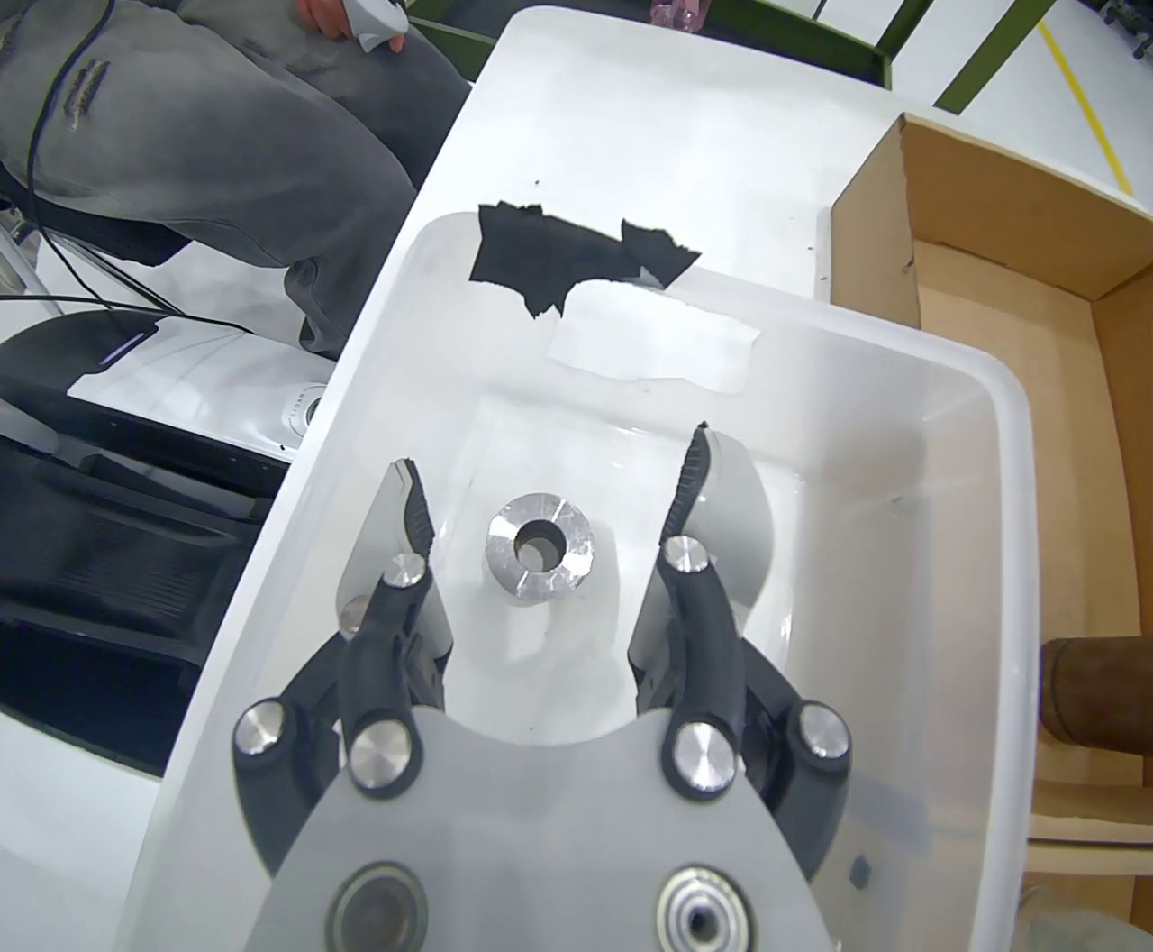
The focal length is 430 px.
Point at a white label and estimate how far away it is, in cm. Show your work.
Location: (654, 338)
Edges: (563, 316), (748, 367)
Apparent size = √((748 - 563)² + (367 - 316)²) = 192 px
Physical size ≈ 7.2 cm
Depth = focal length · physical size / apparent size = 430 · 7.2 / 192 = 16.1 cm
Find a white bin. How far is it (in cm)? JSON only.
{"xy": [992, 380], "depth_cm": 12.6}
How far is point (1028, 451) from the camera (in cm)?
11.9
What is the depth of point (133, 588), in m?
0.459
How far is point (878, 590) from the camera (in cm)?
15.6
